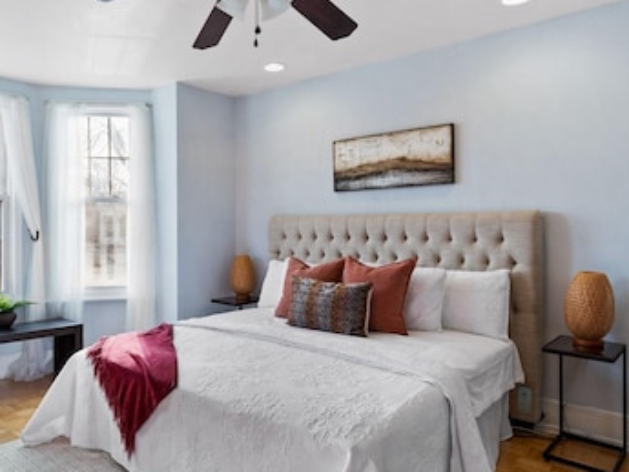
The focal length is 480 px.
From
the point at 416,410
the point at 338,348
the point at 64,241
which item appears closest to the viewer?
the point at 416,410

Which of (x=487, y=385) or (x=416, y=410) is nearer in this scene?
(x=416, y=410)

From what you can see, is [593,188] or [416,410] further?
[593,188]

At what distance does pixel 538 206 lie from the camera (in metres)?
3.30

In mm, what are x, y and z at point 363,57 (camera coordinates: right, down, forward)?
(329, -1350, 3707)

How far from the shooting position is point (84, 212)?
13.1 feet

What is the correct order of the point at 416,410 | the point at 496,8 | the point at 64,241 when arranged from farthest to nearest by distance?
the point at 64,241 > the point at 496,8 > the point at 416,410

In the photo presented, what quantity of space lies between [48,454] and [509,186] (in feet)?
10.6

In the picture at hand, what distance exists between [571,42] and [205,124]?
2756mm

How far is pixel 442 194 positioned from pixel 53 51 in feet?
9.65

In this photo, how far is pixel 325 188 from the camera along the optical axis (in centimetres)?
410

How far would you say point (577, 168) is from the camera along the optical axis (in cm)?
319

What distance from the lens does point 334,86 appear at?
4.03 meters

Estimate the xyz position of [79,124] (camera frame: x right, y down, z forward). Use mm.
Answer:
(-2134, -1009, 3945)

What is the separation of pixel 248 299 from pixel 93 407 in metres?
1.92

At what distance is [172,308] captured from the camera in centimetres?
414

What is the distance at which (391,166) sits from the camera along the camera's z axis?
3756 millimetres

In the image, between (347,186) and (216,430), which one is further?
(347,186)

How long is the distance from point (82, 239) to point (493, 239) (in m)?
3.24

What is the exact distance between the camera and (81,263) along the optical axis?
393 cm

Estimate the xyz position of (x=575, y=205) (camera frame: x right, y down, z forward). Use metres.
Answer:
(1.49, -0.19, 3.21)

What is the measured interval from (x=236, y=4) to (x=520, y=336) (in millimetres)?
2546

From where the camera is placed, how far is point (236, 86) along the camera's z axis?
13.9 ft
